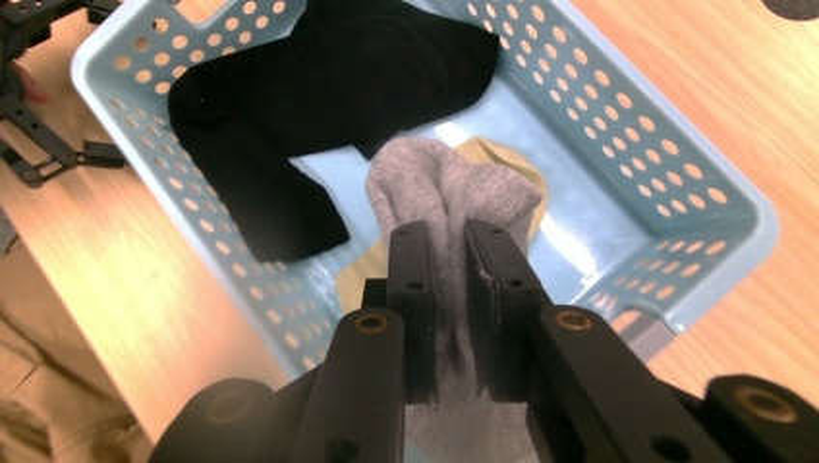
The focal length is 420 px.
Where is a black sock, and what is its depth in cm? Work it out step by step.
Pixel: (319, 87)
Edge pixels: (215, 189), (466, 23)
Size in pixels = sqrt((466 - 215)^2 + (189 - 23)^2) = 301 px
True size ≈ 18.7 cm
Depth = focal length * true size / size in pixels = 420 * 18.7 / 301 = 26.1 cm
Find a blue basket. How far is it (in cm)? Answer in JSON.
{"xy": [677, 207], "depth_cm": 22.1}
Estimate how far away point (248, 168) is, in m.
0.27
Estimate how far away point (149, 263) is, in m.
0.30
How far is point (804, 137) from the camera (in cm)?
25.1
